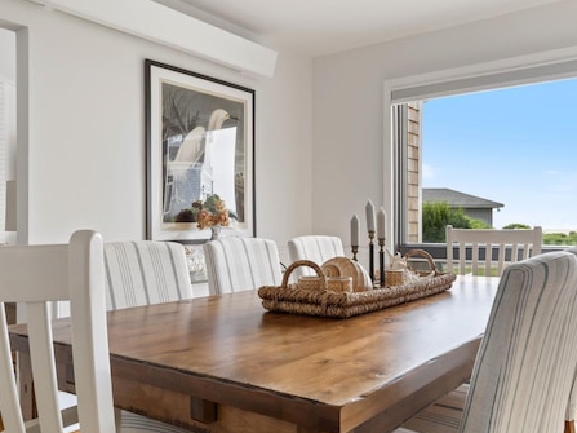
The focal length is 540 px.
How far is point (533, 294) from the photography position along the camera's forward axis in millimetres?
838

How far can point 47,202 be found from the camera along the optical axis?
2.72m

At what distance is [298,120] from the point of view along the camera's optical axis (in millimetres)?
4329

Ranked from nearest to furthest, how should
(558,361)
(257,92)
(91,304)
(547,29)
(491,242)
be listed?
(91,304)
(558,361)
(491,242)
(547,29)
(257,92)

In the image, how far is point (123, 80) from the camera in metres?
3.09

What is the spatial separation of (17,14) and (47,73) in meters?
0.28

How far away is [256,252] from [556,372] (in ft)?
5.03

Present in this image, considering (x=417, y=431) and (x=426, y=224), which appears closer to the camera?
(x=417, y=431)

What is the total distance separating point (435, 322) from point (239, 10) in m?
2.76

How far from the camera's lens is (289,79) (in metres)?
4.24

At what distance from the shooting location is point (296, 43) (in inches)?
161

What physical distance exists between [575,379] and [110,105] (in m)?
2.60

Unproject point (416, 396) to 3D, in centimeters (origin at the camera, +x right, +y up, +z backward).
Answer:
(27, -38, -110)

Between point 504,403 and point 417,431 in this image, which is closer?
point 504,403

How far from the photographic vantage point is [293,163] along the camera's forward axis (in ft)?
14.0

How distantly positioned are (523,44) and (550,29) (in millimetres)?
176

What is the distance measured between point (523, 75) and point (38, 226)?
294 cm

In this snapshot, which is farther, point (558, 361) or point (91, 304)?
point (558, 361)

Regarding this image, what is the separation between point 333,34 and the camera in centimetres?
390

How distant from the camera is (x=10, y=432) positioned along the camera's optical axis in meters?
0.82

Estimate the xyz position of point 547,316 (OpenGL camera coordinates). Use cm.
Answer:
(46, -18, -92)

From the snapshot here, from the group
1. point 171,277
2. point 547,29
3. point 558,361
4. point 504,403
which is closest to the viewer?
point 504,403

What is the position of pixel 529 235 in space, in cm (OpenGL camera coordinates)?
(120, -10, -258)
